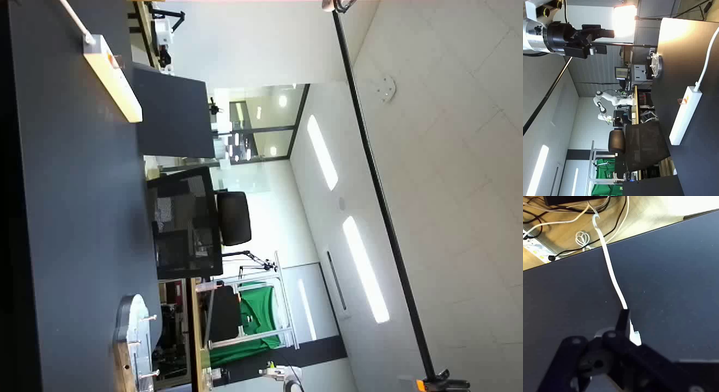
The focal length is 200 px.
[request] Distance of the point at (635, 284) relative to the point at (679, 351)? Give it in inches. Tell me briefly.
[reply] Close to 9.5 inches.
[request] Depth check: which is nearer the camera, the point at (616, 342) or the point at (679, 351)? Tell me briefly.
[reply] The point at (616, 342) is nearer.
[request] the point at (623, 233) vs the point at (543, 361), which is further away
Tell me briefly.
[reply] The point at (623, 233), it's more distant.
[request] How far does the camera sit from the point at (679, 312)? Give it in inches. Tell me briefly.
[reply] The camera is 20.5 inches from the point at (679, 312).
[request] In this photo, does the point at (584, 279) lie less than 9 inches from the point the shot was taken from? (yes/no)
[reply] No
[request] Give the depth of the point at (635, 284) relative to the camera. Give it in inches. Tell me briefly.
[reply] About 19.4 inches.
